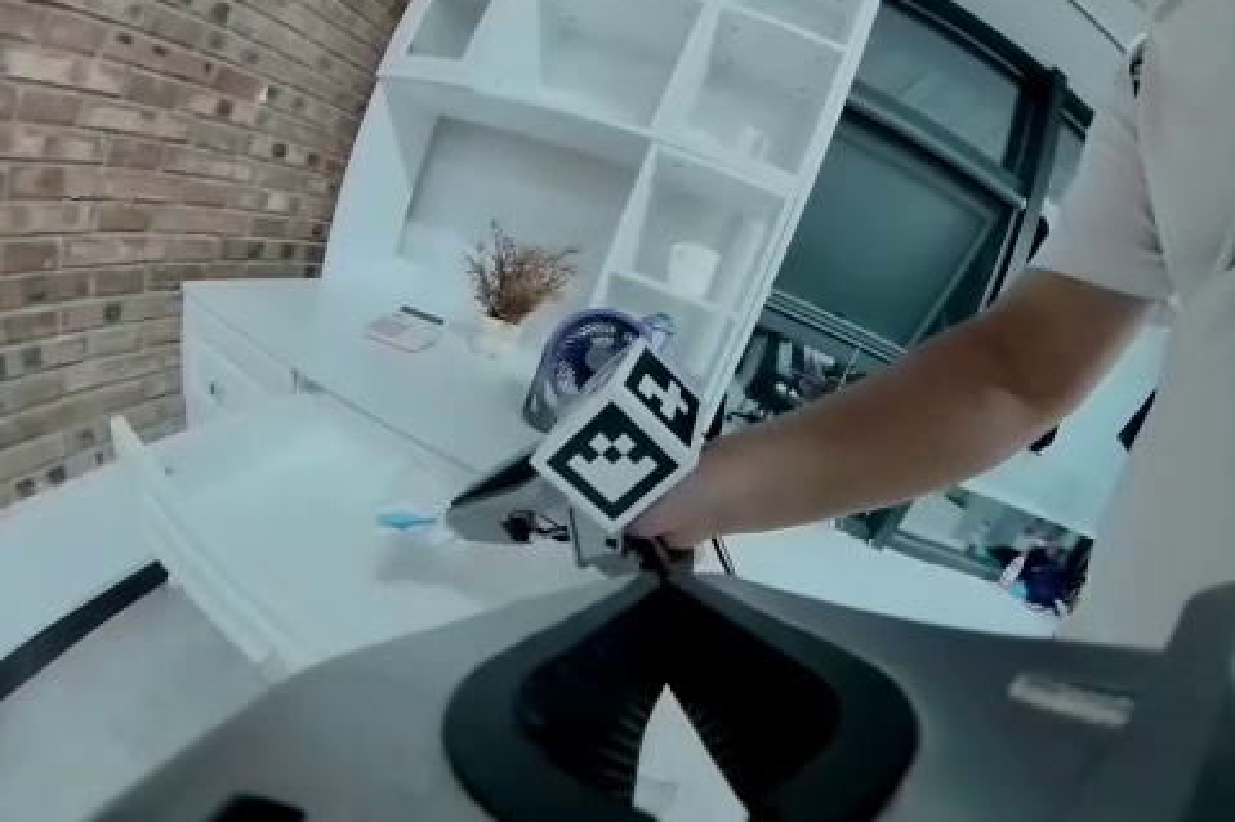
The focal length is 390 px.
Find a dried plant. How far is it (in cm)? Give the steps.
Location: (516, 277)
Edge pixels: (502, 321), (526, 245)
Span in pixels = √((526 − 502)² + (321 − 245)²) = 80 px
Real span ≈ 15.4 cm
Distance from the camera = focal length × real span ÷ span in pixels = 390 × 15.4 ÷ 80 = 75.1 cm
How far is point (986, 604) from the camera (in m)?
1.291
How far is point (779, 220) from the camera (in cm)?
66.2
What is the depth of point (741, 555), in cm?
117.9
